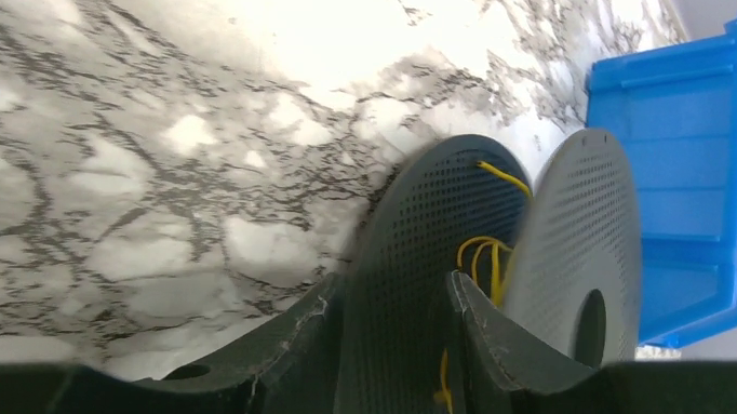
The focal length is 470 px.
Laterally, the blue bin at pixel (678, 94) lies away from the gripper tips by 19 cm right.
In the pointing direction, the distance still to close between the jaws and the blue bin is 20 cm.
